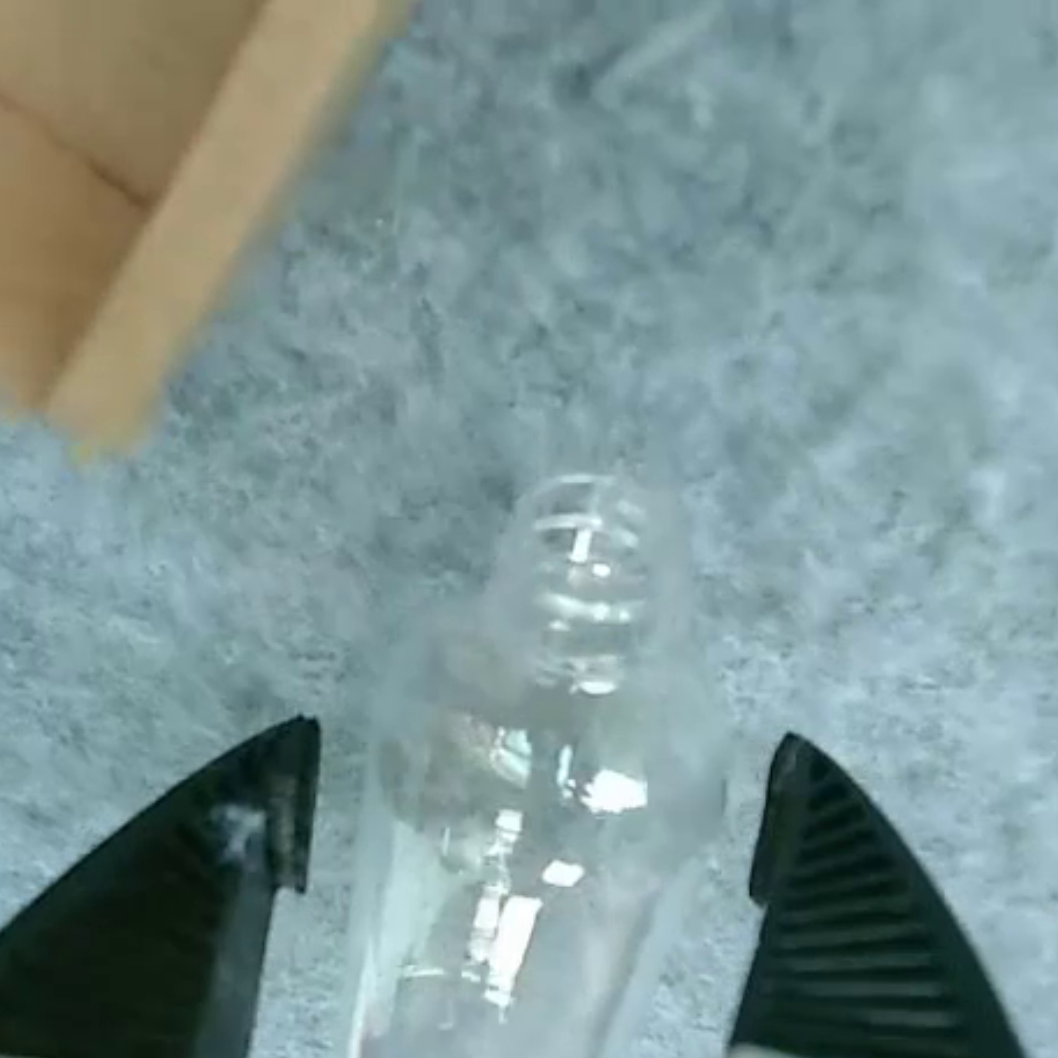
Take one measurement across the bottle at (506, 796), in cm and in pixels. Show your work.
Real size: about 5.0 cm
Endpoints: (367, 783), (720, 818)
Size in pixels = sqrt((720 - 367)^2 + (818 - 783)^2) = 355 px
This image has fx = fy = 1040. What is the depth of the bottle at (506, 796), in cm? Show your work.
Distance from the camera = focal length * real size / size in pixels = 1040 * 5.0 / 355 = 14.6 cm
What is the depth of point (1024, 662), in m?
0.12
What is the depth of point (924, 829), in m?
0.14
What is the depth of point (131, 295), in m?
0.07
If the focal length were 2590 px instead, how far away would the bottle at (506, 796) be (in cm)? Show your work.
Distance from the camera = focal length * real size / size in pixels = 2590 * 5.0 / 355 = 36.5 cm
